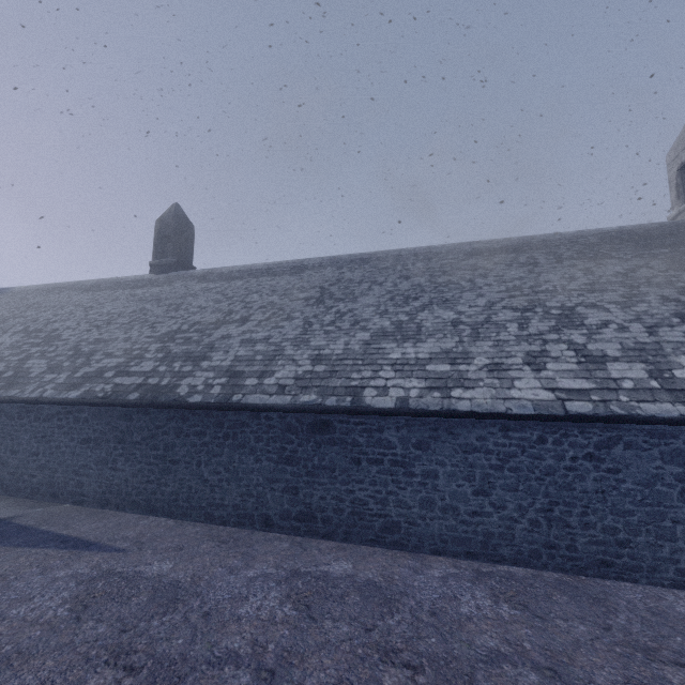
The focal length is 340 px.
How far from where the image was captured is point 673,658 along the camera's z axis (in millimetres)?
4277

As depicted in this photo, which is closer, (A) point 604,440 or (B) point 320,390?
(A) point 604,440

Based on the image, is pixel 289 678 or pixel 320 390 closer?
pixel 289 678

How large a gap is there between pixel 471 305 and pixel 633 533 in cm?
605

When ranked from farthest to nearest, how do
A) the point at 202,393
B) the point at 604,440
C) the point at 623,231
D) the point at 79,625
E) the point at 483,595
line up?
the point at 623,231 → the point at 202,393 → the point at 604,440 → the point at 483,595 → the point at 79,625

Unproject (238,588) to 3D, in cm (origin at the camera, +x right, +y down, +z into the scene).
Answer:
(-173, 407, 568)

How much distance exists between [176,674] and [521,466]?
20.3 feet

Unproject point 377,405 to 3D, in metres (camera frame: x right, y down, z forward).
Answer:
(0.75, 1.35, 7.39)

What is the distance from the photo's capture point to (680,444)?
6.00 meters

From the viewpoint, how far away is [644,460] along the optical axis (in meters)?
6.11

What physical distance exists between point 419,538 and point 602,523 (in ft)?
10.8

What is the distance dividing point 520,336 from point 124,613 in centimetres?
925

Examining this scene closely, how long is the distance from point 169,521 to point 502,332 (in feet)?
31.2

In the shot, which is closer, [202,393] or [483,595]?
[483,595]

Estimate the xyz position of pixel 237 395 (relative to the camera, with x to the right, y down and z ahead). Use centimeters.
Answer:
(-263, 132, 854)

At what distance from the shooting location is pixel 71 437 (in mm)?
9805

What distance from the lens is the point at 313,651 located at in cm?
434

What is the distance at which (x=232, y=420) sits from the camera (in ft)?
27.8

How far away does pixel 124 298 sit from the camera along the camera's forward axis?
1642cm

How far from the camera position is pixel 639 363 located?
7035mm

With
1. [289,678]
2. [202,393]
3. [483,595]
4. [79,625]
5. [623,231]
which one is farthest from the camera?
[623,231]

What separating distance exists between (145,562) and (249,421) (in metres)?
3.27

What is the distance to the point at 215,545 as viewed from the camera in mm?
7188
